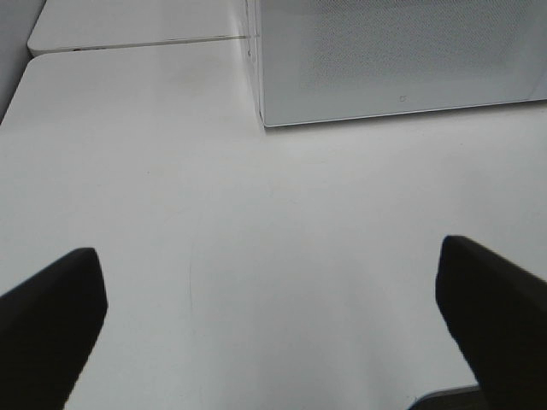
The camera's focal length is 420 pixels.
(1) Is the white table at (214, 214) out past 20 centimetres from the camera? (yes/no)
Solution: yes
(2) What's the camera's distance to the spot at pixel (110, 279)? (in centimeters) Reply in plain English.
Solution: From the viewpoint of this photo, the spot at pixel (110, 279) is 40.5 centimetres away.
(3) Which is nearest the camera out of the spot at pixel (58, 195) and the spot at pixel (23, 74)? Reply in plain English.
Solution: When the spot at pixel (58, 195) and the spot at pixel (23, 74) are compared by distance to the camera, the closer is the spot at pixel (58, 195).
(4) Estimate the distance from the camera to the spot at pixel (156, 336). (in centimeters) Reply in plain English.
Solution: The depth of the spot at pixel (156, 336) is 36.6 centimetres.
